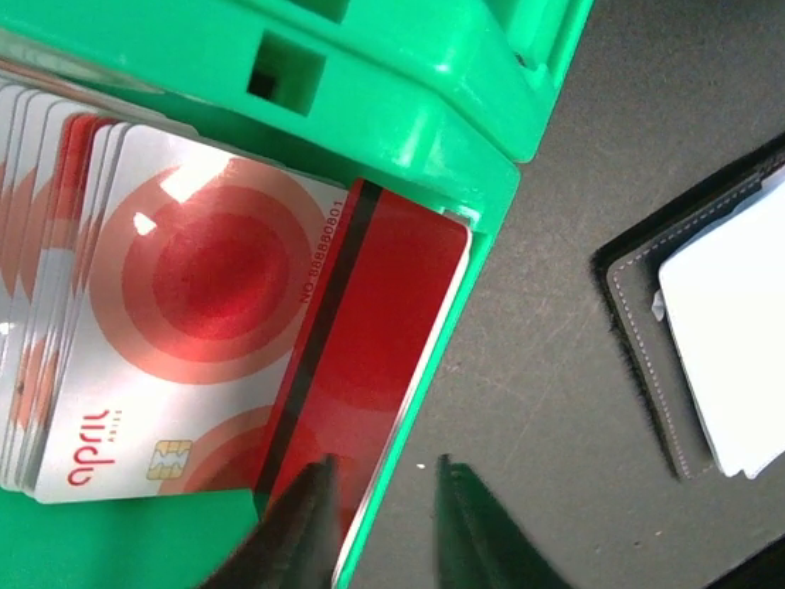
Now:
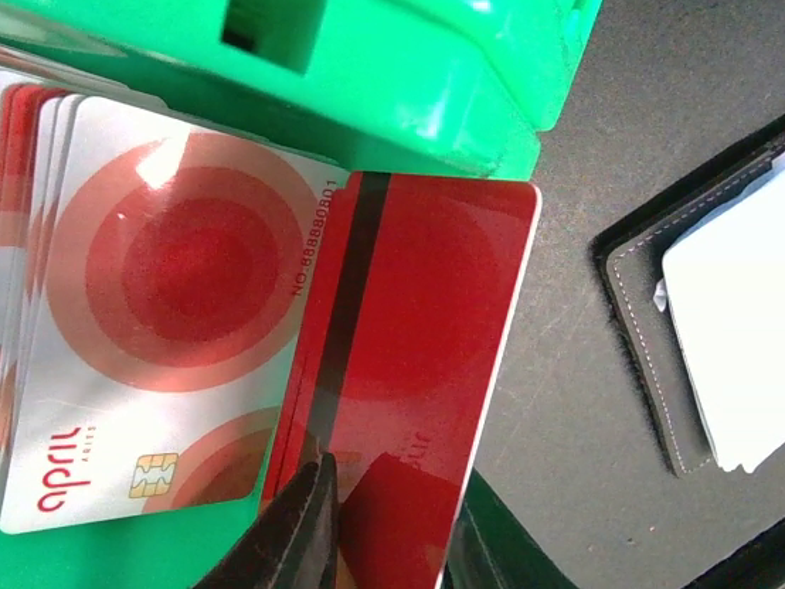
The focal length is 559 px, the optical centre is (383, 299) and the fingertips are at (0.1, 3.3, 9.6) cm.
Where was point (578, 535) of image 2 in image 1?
[586, 537]
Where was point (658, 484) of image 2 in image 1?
[663, 489]
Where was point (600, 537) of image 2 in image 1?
[607, 539]
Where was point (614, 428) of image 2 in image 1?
[618, 431]
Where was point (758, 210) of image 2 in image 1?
[752, 227]
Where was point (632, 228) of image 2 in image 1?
[630, 243]
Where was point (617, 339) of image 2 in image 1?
[619, 346]
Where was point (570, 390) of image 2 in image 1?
[575, 394]
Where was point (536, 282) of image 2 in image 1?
[542, 292]
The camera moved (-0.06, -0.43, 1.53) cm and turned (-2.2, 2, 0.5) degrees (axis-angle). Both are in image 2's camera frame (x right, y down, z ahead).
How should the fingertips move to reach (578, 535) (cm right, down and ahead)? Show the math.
In image 1: (586, 537)
Lens distortion: small
With the camera's turn undone = (586, 537) rotated by (2.2, -2, -0.5) degrees = (563, 508)
Parallax in y = 508 − 535 = -27 px
Pixels from centre = 508 − 299 = 209 px
Depth = (focal length × move down − pixels from centre × move ahead) / parallax = (559 × (-0.43) − 209 × 1.53) / (-27) = (-240.37 − 319.77) / (-27) = -560.14 / (-27) = 20.7 cm
Right of the camera ≈ 7.3 cm
Down from the camera ≈ 8.9 cm
Offset = (right, down, depth) − fingertips = (7.3, 8.9, 20.7) − (0.1, 3.3, 9.6) = (7.2, 5.6, 11.1) cm
Between the fingers? no
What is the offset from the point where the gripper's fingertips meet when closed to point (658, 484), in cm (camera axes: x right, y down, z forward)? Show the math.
In image 1: (663, 489)
Lens distortion: small
With the camera's turn undone = (663, 489) rotated by (2.2, -2, -0.5) degrees = (637, 460)
Parallax in y = 460 − 484 = -24 px
Pixels from centre = 460 − 299 = 161 px
Depth = (focal length × move down − pixels from centre × move ahead) / parallax = (559 × (-0.43) − 161 × 1.53) / (-24) = (-240.37 − 246.33) / (-24) = -486.7 / (-24) = 20.3 cm
Right of the camera = (x − centre x) × depth / focal length = (658 − 383) × 20.3 / 559 = 10.0 cm
Down from the camera = (y − centre y) × depth / focal length = (484 − 299) × 20.3 / 559 = 6.7 cm
Offset = (right, down, depth) − fingertips = (10.0, 6.7, 20.3) − (0.1, 3.3, 9.6) = (9.9, 3.4, 10.7) cm
Between the fingers? no
